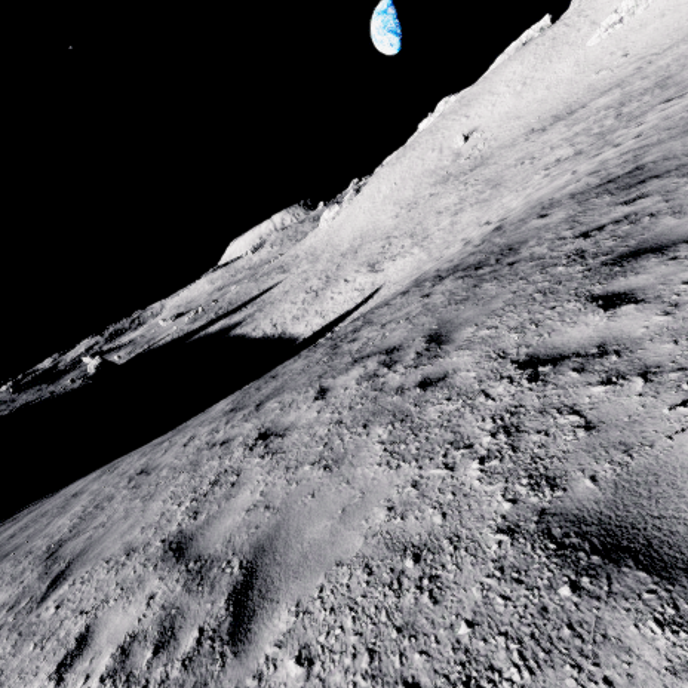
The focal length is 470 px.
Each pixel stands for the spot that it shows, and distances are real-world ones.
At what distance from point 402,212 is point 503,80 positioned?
2694 centimetres

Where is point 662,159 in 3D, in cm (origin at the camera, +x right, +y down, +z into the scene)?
(619, -358, 912)

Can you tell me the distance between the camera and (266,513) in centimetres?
447

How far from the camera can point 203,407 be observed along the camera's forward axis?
3482 cm

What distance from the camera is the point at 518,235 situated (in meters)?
10.6

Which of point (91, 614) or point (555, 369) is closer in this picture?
point (555, 369)

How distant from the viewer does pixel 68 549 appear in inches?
280

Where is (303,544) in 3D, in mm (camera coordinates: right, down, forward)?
(-311, 1559, 3642)

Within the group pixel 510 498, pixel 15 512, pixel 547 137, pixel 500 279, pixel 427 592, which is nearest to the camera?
pixel 427 592

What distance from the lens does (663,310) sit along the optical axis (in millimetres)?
3811

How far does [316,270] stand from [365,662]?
69.8m

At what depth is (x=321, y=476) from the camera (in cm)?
456

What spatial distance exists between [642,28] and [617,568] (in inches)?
2576

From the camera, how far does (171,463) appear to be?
29.0ft

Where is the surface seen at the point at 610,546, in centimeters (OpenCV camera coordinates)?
(127, 97, 219)

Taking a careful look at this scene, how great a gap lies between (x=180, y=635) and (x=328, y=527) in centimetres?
131

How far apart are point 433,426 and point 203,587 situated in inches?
92.8

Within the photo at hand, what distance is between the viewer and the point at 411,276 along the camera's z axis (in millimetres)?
31012

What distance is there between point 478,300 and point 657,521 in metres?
5.27

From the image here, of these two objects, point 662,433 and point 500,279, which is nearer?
point 662,433

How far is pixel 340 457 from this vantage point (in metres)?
4.72

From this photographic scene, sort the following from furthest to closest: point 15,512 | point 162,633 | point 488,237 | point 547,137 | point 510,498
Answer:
point 547,137, point 15,512, point 488,237, point 162,633, point 510,498

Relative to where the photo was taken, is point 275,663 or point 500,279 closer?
point 275,663
